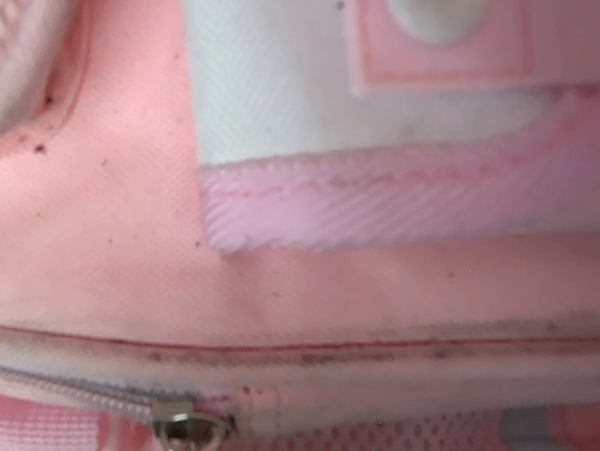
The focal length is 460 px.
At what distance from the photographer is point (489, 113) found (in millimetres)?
68

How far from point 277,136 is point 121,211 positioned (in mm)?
29

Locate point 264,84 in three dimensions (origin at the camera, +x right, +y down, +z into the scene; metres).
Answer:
(-0.005, -0.018, 0.063)

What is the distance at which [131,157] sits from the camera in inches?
2.71

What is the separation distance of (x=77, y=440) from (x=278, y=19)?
8.7cm

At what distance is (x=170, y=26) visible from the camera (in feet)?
0.206

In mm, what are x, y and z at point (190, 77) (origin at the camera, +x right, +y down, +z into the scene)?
(-15, -19, 63)

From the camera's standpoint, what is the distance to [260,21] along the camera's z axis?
6.1 cm

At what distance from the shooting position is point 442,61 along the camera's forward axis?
6.4 centimetres

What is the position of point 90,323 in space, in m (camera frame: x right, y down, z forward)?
(-0.039, 0.017, 0.080)

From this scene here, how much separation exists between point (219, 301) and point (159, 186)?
23 millimetres

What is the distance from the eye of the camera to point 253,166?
2.55 inches

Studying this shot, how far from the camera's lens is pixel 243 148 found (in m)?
0.064

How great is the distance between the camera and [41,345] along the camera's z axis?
79mm

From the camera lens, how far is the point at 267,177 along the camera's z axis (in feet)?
0.213
